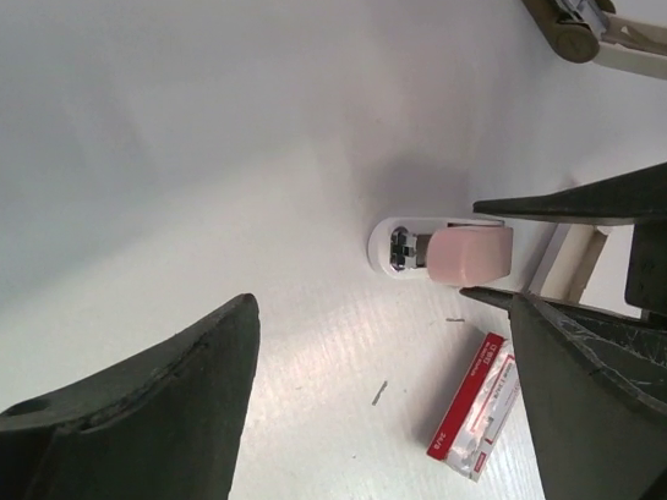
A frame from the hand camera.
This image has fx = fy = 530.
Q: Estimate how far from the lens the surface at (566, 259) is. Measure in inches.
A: about 11.8 inches
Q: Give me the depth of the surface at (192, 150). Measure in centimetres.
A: about 18.7 centimetres
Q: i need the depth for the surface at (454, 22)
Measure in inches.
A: about 9.5 inches
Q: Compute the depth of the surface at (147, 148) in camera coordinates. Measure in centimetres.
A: about 17.9 centimetres
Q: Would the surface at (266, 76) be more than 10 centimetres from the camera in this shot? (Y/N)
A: Y
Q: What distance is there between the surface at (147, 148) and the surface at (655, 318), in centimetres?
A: about 20.2 centimetres
